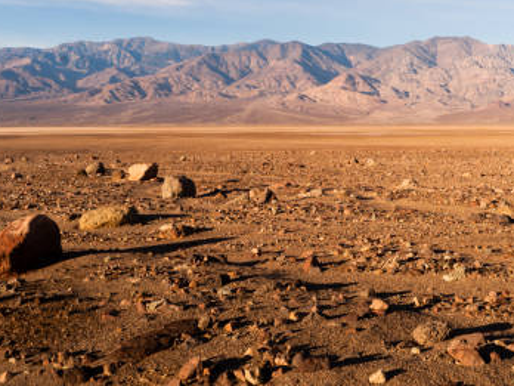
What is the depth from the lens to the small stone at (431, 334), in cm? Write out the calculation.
Opposite edges: (412, 339), (449, 326)
True size across the view ≈ 38.0 cm
Apparent size = √((449 - 412)² + (339 - 326)²) = 39 px
Focal length ≈ 530 px
Depth = focal length · true size / apparent size = 530 · 38.0 / 39 = 516.4 cm
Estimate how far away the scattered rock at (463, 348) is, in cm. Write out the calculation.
Opposite edges: (448, 343), (484, 343)
True size across the view ≈ 31.9 cm
Apparent size = 484 - 448 = 36 px
Depth = focal length · true size / apparent size = 530 · 31.9 / 36 = 469.6 cm
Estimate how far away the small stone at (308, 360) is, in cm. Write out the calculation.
Opposite edges: (291, 361), (331, 363)
True size across the view ≈ 34.8 cm
Apparent size = √((331 - 291)² + (363 - 361)²) = 40 px
Depth = focal length · true size / apparent size = 530 · 34.8 / 40 = 461.1 cm
